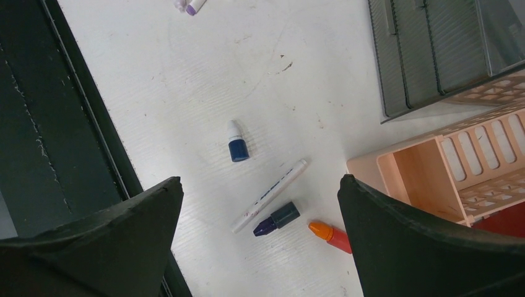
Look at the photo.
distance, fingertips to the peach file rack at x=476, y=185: 0.33 meters.
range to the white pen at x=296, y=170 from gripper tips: 0.18 meters.
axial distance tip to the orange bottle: 0.04 meters.
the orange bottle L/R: Right.
